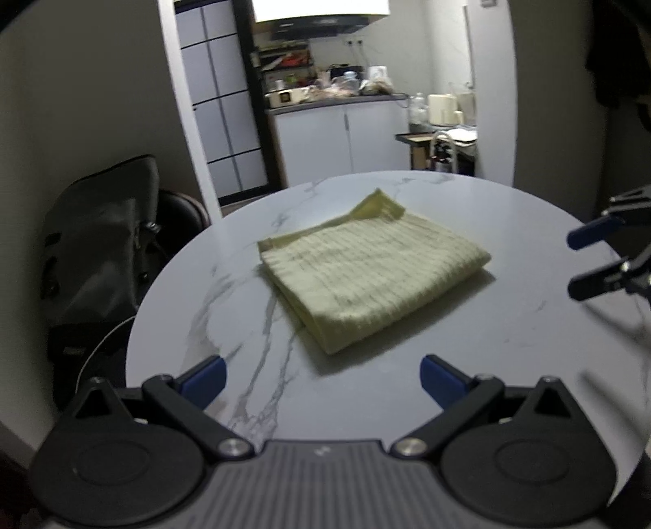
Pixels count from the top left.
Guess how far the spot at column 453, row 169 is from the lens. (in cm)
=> 122.9
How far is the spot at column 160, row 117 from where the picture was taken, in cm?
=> 63.3
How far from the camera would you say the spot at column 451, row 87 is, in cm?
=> 181.1
